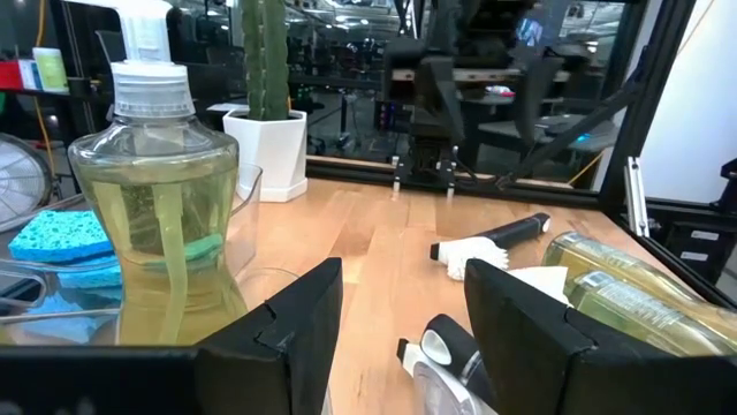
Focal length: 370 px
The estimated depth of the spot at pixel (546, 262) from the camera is 474mm.
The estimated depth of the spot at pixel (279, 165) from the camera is 613mm.
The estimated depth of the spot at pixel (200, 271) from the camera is 175mm.
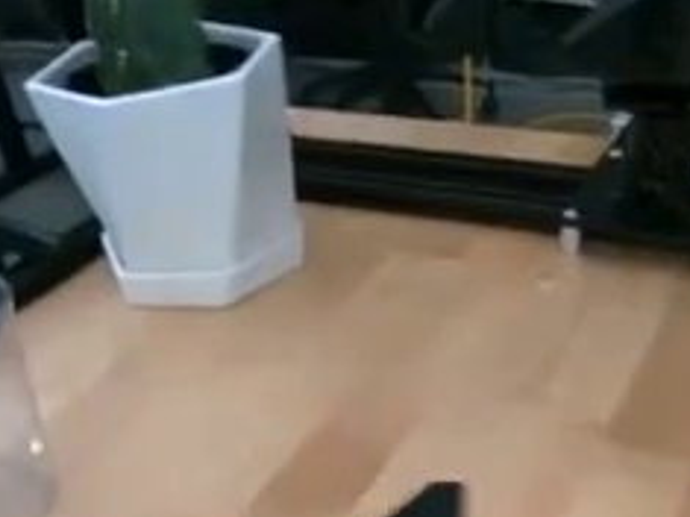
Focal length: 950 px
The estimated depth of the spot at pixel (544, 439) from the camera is 474mm.
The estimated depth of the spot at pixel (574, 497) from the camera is 432mm.
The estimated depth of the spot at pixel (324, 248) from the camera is 701mm.
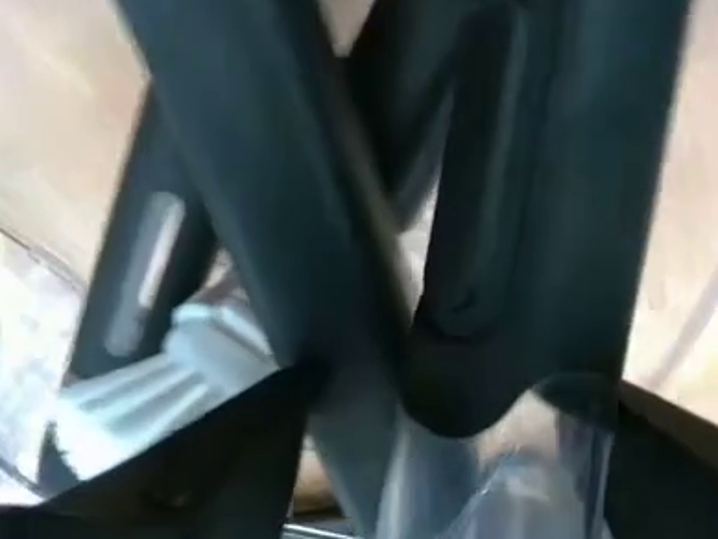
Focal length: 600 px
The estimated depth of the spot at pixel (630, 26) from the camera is 76mm.
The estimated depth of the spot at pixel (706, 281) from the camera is 210mm.
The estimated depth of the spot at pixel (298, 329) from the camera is 102mm.
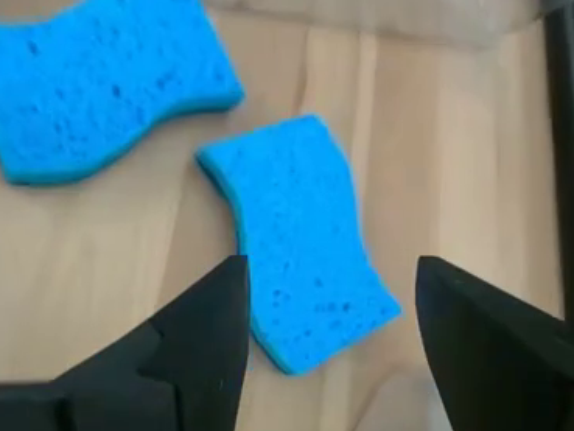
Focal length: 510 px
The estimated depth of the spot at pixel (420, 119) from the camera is 312mm.
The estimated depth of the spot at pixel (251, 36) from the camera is 269mm.
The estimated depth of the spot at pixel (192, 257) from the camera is 224mm.
